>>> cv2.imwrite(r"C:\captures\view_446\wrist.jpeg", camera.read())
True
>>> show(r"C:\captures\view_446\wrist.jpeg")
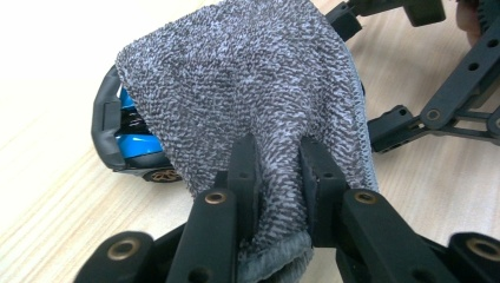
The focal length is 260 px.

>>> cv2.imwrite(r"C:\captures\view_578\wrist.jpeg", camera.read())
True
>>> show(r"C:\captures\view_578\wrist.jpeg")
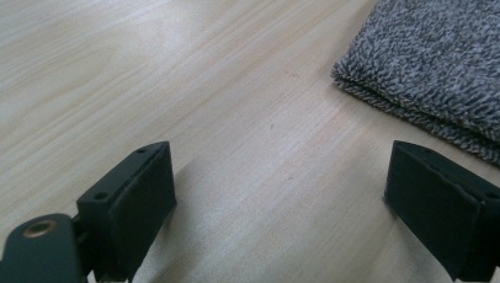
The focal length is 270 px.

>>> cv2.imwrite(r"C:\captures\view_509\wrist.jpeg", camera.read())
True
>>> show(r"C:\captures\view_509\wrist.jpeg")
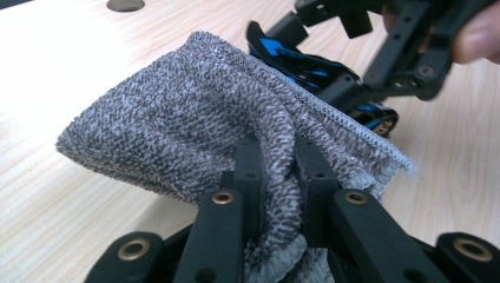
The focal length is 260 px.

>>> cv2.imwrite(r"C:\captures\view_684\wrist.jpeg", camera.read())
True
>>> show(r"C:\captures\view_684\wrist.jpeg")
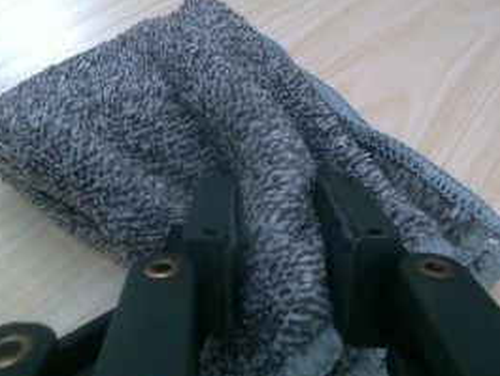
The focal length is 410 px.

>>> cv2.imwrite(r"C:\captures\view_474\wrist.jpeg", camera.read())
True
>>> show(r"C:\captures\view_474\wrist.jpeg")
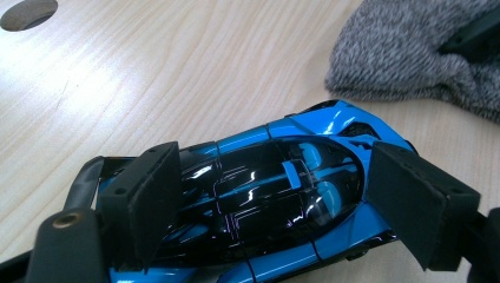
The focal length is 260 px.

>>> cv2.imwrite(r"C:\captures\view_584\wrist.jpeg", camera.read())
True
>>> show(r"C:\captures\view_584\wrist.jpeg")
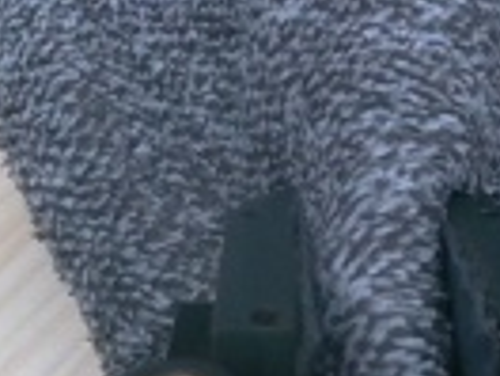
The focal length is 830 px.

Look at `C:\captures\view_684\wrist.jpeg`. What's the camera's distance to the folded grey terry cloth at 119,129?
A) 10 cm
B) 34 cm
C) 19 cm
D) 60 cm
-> A
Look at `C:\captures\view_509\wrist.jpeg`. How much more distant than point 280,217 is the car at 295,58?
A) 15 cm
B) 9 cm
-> B
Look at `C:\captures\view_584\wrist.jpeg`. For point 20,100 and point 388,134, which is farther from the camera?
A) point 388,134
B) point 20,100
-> B
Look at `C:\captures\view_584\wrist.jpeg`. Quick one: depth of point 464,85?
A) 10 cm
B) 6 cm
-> A
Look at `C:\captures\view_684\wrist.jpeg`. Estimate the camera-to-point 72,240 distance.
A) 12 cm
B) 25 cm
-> A
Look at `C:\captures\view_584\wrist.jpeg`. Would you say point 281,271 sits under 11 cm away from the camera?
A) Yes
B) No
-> A
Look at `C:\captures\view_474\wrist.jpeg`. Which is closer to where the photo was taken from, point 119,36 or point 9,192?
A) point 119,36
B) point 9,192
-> B
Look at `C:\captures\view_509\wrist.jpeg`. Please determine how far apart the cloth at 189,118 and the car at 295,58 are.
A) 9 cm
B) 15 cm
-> A
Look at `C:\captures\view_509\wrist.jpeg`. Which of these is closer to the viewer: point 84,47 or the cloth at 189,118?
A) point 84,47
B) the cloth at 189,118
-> B
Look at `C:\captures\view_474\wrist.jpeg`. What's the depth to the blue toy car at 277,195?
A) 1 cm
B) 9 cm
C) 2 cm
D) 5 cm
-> B
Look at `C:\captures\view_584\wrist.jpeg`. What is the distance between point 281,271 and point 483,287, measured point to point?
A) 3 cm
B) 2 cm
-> B
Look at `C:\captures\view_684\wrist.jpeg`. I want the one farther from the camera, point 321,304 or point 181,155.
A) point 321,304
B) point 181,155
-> B
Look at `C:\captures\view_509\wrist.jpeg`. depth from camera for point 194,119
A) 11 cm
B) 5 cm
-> A
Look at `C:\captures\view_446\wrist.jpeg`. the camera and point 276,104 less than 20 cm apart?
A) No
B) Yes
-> B
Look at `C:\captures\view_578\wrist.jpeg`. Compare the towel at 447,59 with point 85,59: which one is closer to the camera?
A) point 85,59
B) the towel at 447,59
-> B
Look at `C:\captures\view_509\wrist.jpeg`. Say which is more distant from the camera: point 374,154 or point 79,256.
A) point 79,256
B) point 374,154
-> A
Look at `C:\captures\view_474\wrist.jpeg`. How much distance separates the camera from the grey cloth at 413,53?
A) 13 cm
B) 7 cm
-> A
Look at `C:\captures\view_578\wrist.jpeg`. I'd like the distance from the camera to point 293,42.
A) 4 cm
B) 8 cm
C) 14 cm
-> C
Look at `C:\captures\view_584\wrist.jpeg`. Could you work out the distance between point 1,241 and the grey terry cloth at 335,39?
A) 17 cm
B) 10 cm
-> B
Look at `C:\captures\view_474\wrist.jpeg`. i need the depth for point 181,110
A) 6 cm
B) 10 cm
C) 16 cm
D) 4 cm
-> C
